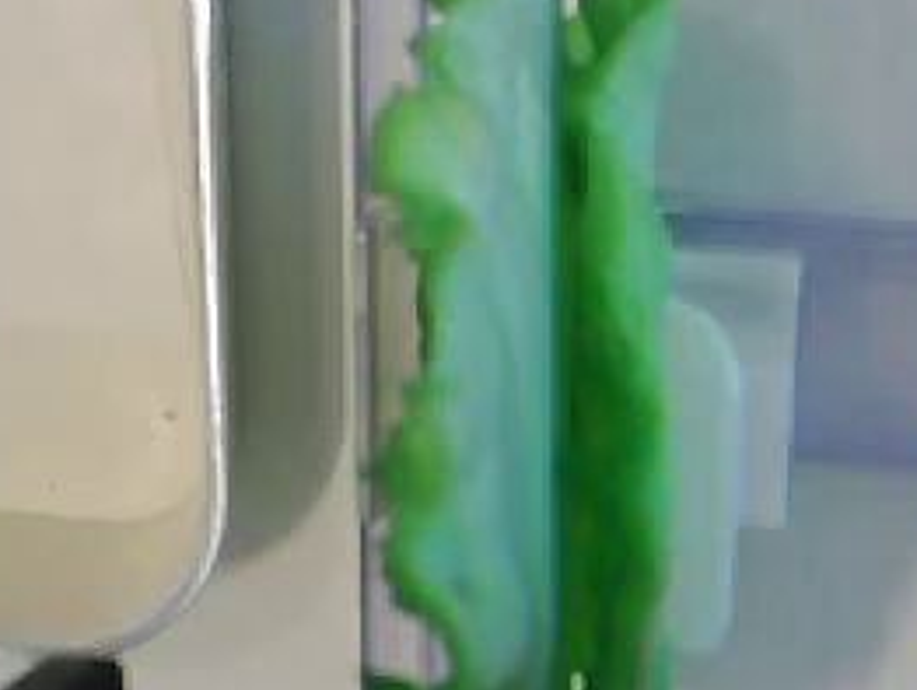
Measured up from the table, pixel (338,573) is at 0.0 inches.
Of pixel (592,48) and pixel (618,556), pixel (592,48) is lower.
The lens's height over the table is 8.7 inches.
